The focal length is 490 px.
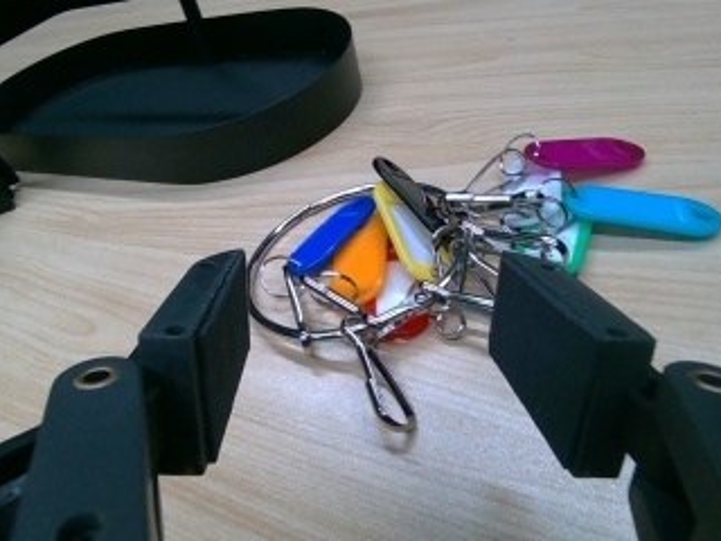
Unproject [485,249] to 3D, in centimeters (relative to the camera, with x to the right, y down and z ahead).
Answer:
(4.2, -0.7, 17.0)

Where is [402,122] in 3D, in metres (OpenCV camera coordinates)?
(0.021, -0.076, 0.255)

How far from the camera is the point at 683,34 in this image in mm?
261

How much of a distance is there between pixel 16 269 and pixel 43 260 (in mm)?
14

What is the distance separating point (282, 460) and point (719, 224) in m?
0.156

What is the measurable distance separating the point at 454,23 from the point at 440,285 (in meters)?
0.249

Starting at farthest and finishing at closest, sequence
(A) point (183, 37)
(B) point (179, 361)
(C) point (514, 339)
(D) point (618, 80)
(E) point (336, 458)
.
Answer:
(A) point (183, 37) → (D) point (618, 80) → (E) point (336, 458) → (C) point (514, 339) → (B) point (179, 361)

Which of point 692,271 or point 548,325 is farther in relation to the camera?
point 692,271

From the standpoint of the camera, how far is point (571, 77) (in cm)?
25.3

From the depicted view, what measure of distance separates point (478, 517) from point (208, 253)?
14.7cm

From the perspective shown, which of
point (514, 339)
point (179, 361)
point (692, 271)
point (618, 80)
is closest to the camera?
point (179, 361)

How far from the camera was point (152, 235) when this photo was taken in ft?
0.749

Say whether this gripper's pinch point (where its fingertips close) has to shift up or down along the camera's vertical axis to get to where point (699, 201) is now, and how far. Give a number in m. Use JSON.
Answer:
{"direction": "up", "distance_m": 0.031}

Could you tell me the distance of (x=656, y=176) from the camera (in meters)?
0.190

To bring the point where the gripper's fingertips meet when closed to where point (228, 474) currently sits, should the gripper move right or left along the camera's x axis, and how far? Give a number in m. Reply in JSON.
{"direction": "left", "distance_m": 0.039}

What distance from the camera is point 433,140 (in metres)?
0.237

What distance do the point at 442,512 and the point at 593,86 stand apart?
8.40 inches

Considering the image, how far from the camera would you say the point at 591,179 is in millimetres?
195

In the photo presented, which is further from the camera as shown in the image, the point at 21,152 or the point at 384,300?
the point at 21,152

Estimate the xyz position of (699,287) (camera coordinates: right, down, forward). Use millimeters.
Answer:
(102, 5, 153)

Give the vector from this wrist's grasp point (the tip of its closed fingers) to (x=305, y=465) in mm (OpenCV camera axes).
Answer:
(-17, 48, 22)

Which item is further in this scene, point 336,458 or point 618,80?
point 618,80

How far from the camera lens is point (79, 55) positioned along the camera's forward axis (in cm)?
39.4

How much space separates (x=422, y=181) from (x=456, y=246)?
5.7 centimetres

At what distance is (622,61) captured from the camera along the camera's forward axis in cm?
25.4

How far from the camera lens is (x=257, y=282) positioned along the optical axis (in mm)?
191

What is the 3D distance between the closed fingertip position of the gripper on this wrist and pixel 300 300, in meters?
0.069
